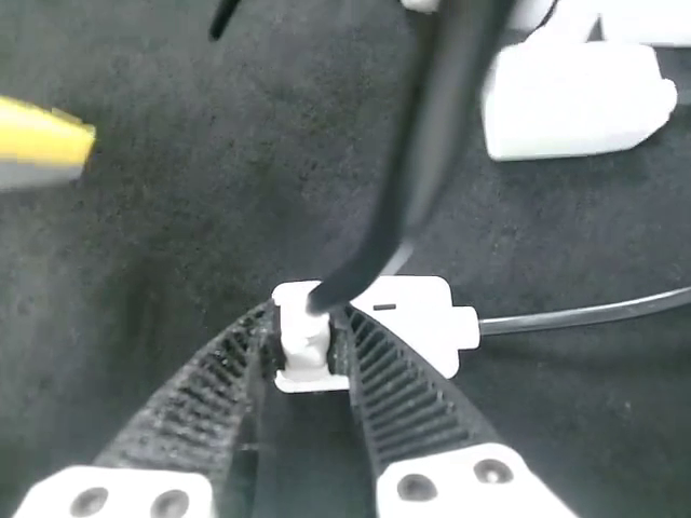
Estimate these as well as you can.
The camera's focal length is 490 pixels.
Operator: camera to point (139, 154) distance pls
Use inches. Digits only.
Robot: 6.5
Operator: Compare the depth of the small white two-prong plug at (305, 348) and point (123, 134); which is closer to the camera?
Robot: small white two-prong plug at (305, 348)
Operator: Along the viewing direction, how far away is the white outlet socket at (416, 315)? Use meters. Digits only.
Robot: 0.134
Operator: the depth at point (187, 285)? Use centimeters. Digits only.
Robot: 15.5
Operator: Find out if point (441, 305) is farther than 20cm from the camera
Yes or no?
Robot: no
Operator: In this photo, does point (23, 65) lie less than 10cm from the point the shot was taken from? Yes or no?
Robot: no
